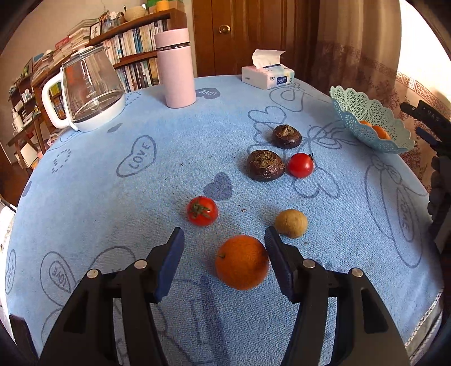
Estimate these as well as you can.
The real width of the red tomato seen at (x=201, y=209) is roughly 1.0 in.
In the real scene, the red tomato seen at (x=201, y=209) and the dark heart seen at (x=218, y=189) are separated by 1.9 in, point to point.
